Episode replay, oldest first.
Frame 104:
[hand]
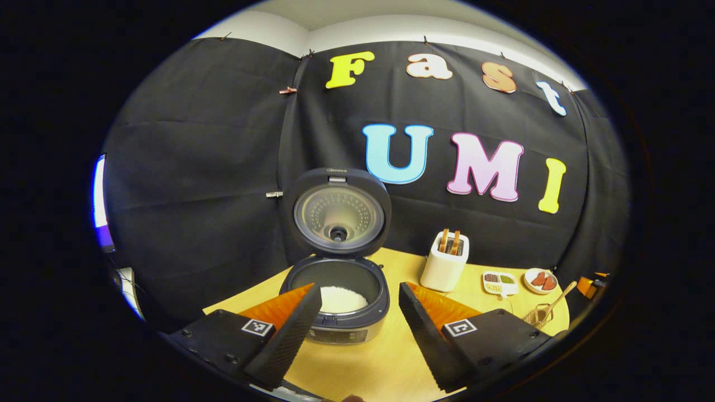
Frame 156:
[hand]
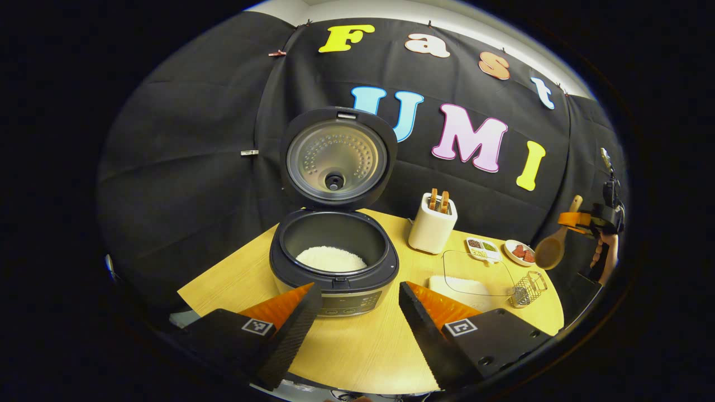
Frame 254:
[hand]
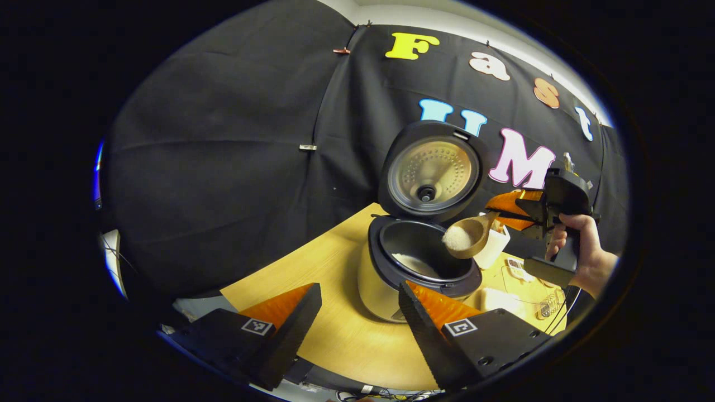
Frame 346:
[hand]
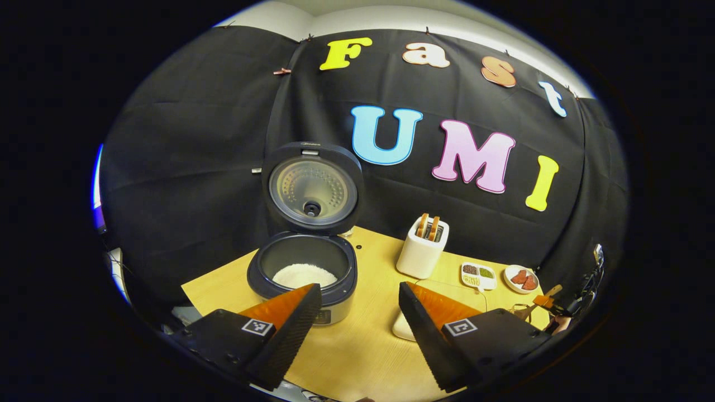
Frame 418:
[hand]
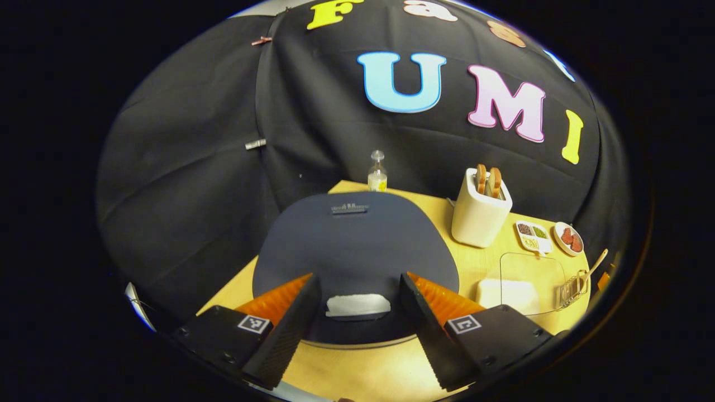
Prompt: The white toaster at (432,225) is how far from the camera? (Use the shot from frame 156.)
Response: 0.511 m

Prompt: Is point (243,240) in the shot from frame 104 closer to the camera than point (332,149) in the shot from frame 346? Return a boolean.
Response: false

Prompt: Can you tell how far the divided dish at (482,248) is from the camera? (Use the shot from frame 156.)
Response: 0.586 m

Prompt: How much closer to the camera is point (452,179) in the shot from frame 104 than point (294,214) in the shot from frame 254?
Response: 0.265 m

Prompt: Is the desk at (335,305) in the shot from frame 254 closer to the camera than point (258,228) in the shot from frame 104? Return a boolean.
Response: true

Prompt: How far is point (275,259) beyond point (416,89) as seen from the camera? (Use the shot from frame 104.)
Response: 0.325 m

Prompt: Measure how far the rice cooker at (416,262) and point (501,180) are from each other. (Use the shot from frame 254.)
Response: 0.636 m

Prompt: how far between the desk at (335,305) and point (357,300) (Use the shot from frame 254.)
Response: 0.053 m

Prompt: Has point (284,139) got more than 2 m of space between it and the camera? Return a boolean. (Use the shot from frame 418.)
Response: false

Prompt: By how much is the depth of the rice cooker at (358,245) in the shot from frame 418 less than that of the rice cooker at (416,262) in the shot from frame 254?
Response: 0.237 m

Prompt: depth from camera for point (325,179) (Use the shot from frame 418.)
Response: 0.817 m

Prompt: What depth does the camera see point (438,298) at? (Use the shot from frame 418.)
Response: 0.099 m

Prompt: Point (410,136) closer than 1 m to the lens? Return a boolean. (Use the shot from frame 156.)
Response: true

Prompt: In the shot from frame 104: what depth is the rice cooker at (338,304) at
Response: 0.377 m

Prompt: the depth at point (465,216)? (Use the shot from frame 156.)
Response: 0.764 m

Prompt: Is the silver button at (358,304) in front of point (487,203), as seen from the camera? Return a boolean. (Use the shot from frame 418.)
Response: true

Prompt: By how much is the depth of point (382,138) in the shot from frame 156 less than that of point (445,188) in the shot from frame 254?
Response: 0.071 m

